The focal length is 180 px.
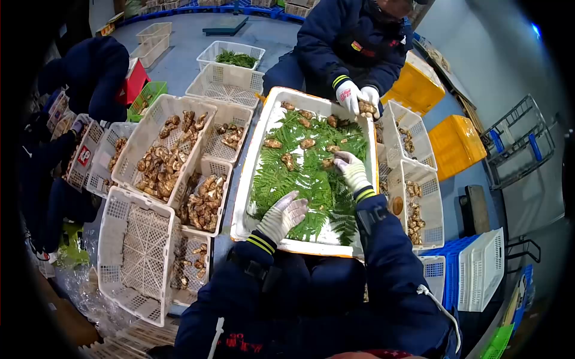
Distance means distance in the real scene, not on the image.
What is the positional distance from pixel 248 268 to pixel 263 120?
1.508 ft

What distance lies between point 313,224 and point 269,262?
0.237 m

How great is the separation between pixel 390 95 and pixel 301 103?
3.062 ft

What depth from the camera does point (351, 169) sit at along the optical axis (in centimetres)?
51.9

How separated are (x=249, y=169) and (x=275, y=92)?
0.340m

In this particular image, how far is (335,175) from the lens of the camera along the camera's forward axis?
0.685 meters

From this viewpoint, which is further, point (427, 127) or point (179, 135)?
point (427, 127)

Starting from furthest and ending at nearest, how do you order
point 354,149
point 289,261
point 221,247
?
point 221,247, point 354,149, point 289,261

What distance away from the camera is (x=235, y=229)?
0.452 meters

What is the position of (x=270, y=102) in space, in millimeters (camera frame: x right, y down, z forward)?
(-101, -279, 637)

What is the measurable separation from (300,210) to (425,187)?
0.969 metres

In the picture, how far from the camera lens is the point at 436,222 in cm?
83.6

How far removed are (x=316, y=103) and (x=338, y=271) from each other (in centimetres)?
63.3

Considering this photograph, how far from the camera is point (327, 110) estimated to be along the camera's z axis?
74.9 centimetres

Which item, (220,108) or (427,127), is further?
(427,127)

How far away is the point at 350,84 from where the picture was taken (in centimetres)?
59.8

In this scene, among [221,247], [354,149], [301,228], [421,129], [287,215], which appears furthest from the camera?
[421,129]

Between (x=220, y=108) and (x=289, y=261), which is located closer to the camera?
(x=289, y=261)

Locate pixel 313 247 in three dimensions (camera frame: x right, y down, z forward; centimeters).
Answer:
(4.6, 19.4, 48.2)

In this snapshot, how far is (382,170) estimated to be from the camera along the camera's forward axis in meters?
1.220

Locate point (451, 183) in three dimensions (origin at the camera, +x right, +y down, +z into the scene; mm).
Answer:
(1667, 63, 1455)

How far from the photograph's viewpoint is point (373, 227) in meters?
0.415

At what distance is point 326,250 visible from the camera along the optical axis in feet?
1.592
